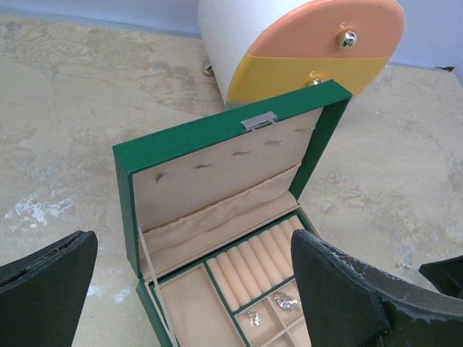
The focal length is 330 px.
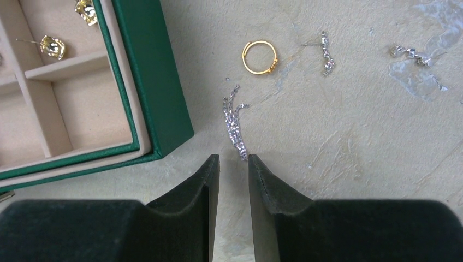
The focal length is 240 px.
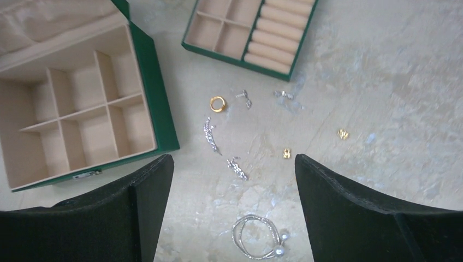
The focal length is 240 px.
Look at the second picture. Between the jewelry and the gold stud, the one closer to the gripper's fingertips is the jewelry.
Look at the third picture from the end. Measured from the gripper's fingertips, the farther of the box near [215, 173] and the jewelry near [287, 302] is the jewelry.
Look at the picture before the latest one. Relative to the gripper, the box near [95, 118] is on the left.
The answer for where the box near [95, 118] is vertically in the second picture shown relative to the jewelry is down.
